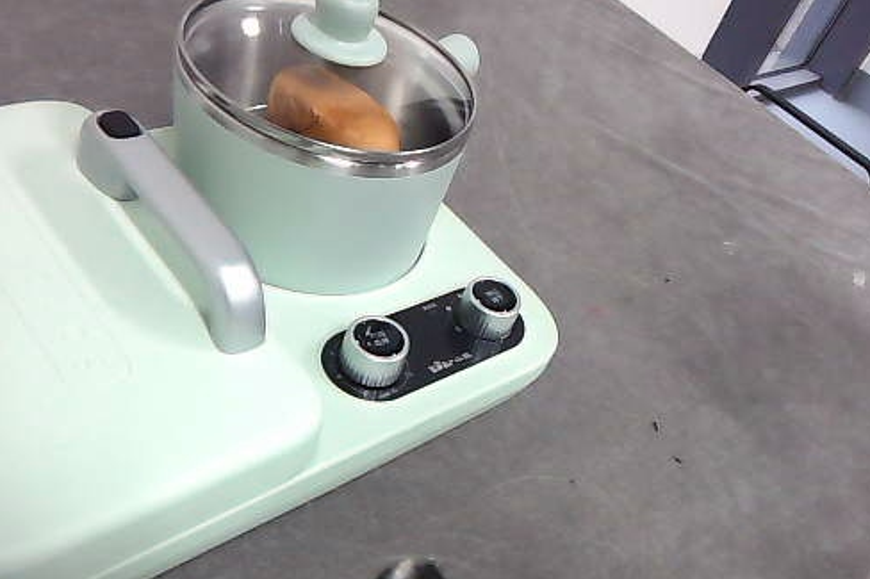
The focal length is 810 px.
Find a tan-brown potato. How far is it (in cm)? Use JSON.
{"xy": [334, 111], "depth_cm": 41.7}
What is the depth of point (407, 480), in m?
0.450
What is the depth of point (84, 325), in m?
0.344
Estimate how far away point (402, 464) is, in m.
0.456
